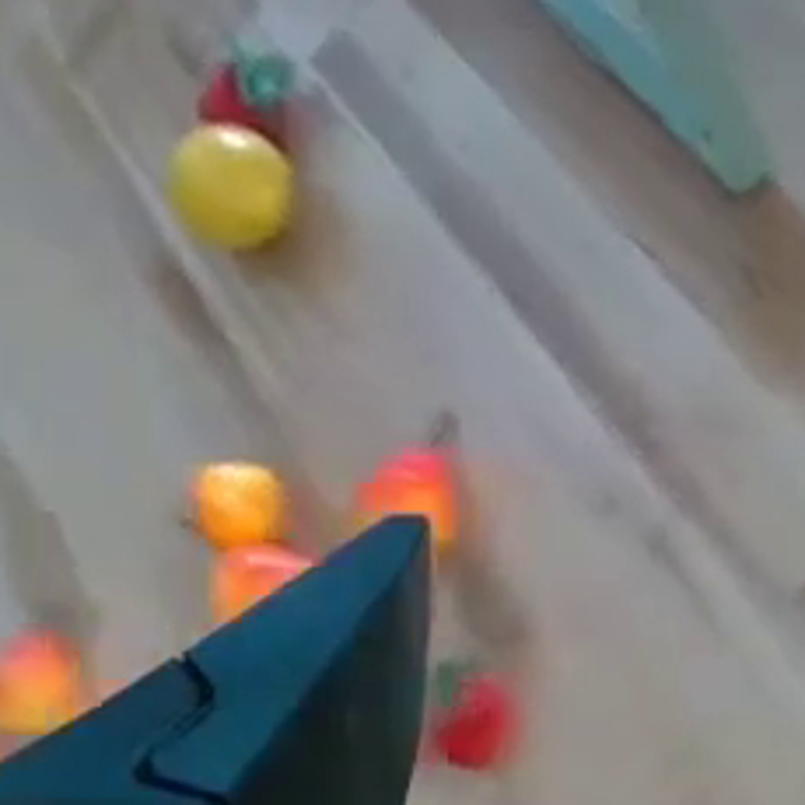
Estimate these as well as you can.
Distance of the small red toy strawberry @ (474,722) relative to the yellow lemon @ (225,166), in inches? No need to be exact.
approx. 8 inches
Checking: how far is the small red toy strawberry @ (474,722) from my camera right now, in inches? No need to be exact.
approx. 13 inches
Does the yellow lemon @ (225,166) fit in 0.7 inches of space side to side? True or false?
false
